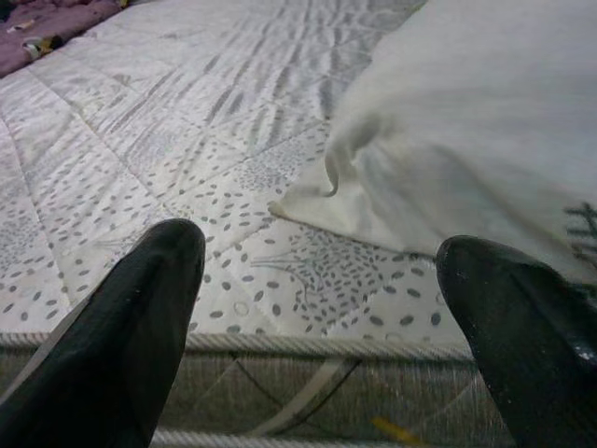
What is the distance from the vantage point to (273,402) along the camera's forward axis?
22.3 cm

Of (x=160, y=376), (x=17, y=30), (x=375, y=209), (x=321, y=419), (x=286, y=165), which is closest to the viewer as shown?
(x=160, y=376)

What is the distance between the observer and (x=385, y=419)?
8.47 inches

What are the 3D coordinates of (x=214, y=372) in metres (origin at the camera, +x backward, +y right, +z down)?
(-0.227, -0.052, 0.091)

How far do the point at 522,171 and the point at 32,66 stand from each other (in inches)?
43.71

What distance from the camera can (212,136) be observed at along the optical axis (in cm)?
44.1

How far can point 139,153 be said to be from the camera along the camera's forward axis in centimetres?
43.8

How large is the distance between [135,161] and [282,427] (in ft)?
1.070

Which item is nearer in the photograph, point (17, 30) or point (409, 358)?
point (409, 358)

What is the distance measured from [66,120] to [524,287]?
0.662 metres

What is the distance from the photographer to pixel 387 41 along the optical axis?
0.263 meters

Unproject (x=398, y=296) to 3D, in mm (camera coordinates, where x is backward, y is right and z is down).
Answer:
(-233, 61, 46)

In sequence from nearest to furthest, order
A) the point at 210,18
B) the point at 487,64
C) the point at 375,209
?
the point at 487,64 < the point at 375,209 < the point at 210,18

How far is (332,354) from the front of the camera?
0.700 ft

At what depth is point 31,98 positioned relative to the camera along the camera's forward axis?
2.285 feet

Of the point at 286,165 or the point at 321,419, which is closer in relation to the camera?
the point at 321,419

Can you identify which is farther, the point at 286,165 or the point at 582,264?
the point at 286,165

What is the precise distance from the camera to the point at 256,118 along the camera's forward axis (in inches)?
18.08

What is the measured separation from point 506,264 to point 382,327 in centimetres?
15.3

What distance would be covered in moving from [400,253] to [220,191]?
17.6 centimetres

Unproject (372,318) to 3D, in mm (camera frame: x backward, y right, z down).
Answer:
(-224, 43, 57)

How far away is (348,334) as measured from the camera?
219mm

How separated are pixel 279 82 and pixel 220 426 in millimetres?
445
